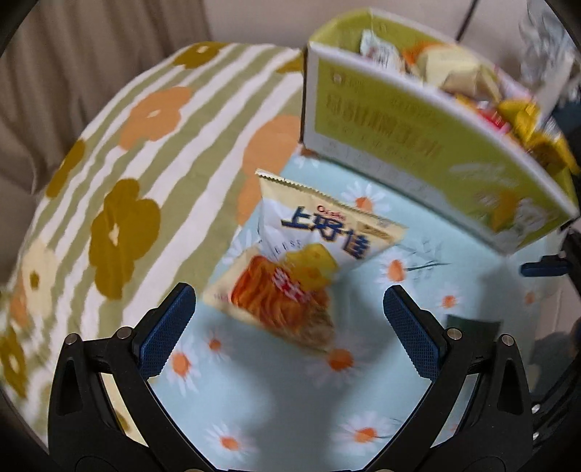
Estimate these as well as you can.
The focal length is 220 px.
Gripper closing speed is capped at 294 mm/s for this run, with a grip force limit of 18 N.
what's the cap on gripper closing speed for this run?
The gripper closing speed is capped at 294 mm/s.

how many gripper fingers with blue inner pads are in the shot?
There are two gripper fingers with blue inner pads.

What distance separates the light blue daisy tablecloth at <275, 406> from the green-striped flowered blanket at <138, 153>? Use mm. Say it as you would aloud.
six hundred sixty-five millimetres

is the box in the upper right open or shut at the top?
open at the top

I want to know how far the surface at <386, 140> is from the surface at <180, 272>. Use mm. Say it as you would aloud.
three hundred ninety-three millimetres

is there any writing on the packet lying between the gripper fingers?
Yes, there's dark lettering printed on it.

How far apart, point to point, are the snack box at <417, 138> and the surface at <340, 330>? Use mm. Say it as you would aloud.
one hundred seventy-four millimetres

